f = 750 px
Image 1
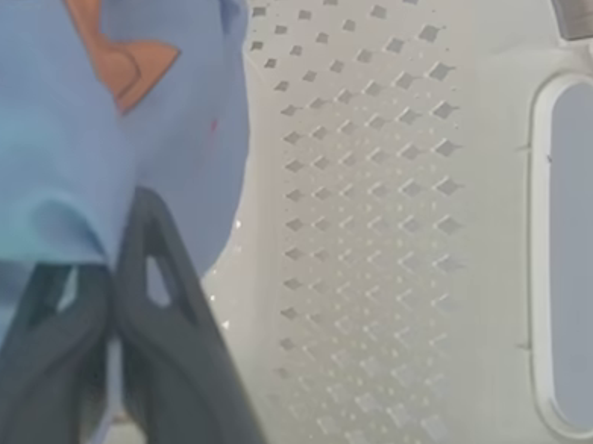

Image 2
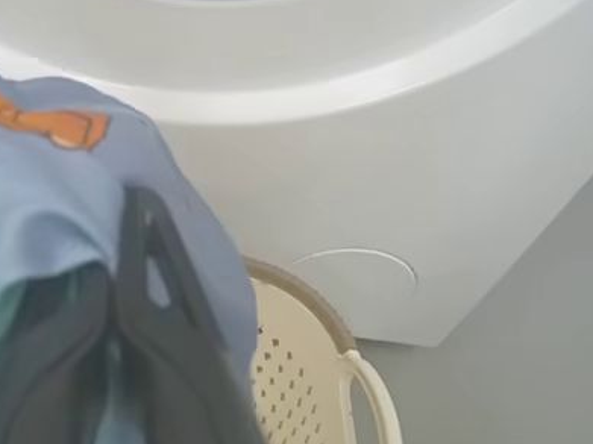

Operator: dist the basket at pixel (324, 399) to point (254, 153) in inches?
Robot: 5.9 inches.
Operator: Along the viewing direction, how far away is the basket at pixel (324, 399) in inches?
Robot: 18.7 inches.
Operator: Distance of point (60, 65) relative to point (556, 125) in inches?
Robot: 11.1 inches.
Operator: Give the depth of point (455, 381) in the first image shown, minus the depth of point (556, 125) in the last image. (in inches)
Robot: -9.5 inches.
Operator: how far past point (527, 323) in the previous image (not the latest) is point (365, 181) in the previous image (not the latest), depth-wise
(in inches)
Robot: 1.3 inches.
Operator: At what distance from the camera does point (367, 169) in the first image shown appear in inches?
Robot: 9.3 inches.
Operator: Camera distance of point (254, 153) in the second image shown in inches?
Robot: 17.5 inches.
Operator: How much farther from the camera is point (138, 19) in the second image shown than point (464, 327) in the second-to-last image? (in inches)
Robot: 6.5 inches.
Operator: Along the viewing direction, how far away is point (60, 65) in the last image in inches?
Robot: 15.4 inches.
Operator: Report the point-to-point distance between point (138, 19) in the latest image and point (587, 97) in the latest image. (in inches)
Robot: 9.8 inches.
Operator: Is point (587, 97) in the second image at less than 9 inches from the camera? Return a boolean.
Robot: False
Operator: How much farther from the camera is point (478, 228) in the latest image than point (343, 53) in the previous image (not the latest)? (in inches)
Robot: 11.5 inches.
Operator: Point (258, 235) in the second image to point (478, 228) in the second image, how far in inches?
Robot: 5.5 inches.
